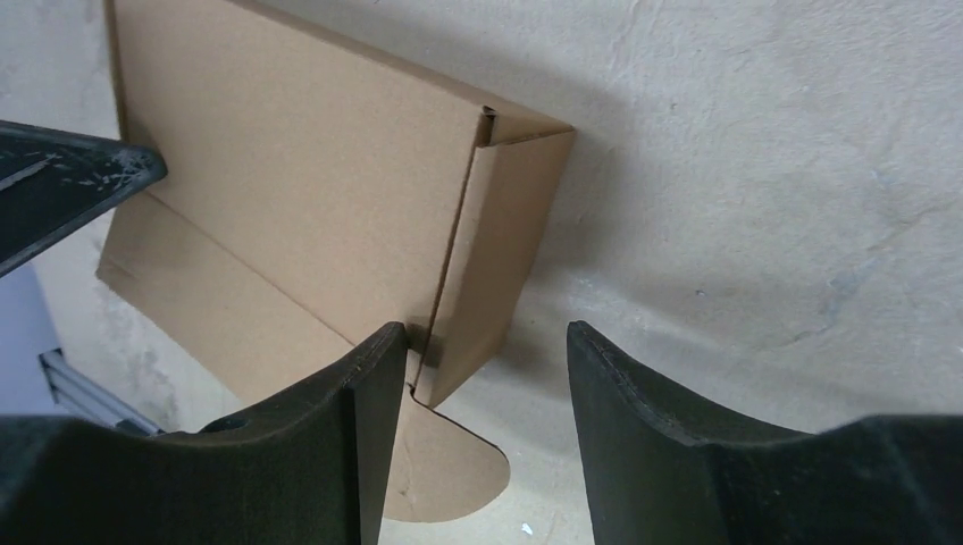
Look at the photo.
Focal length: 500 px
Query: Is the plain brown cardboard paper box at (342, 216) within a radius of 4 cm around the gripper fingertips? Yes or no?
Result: No
